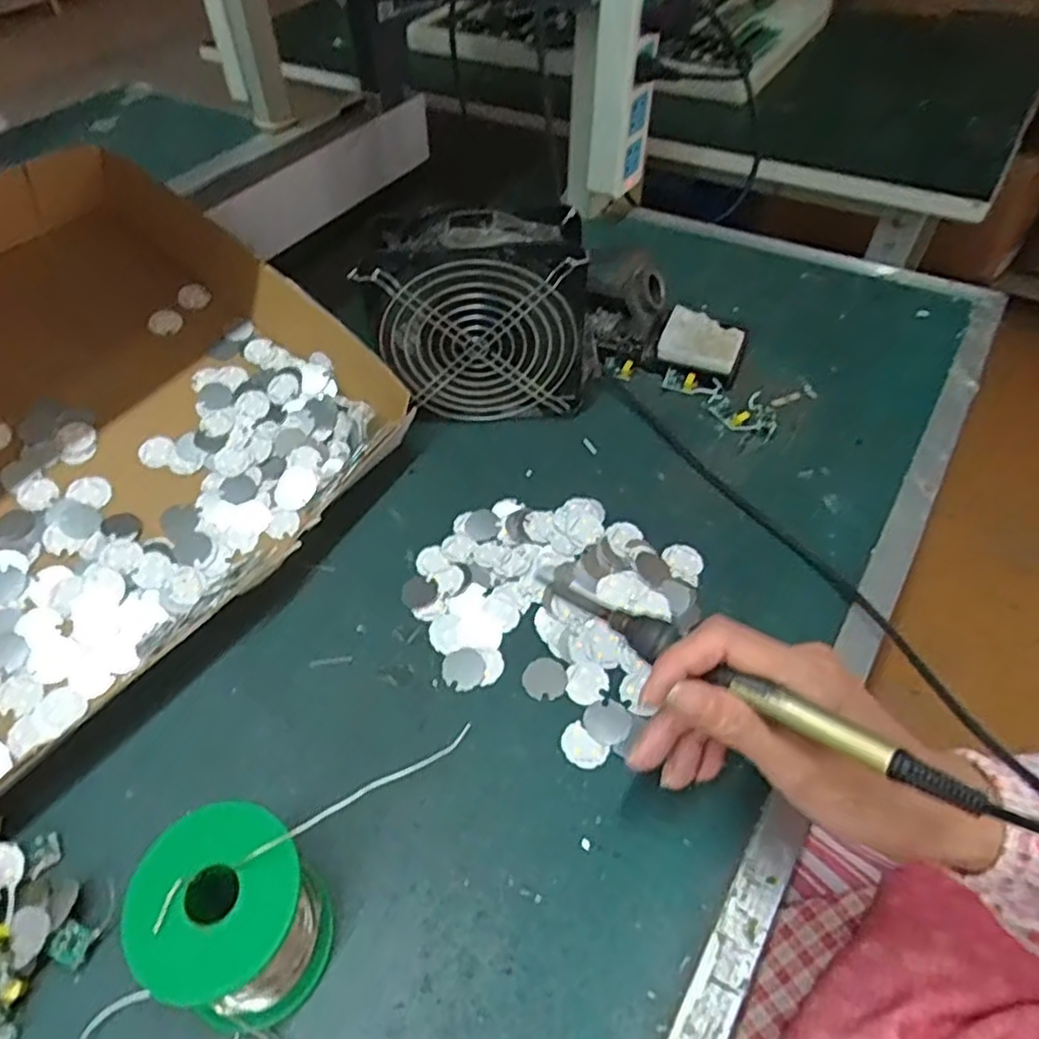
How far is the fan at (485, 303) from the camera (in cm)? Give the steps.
Endpoints: (348, 280), (587, 280)
Real span ≈ 17.5 cm
Apparent span = 587 − 348 = 239 px
Focal length ≈ 710 px
Depth = focal length × real span ÷ apparent span = 710 × 17.5 ÷ 239 = 52.0 cm
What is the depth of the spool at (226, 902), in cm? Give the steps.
Endpoints: (230, 800), (230, 1031)
Real span ≈ 9.9 cm
Apparent span = 1031 − 800 = 231 px
Depth = focal length × real span ÷ apparent span = 710 × 9.9 ÷ 231 = 30.4 cm
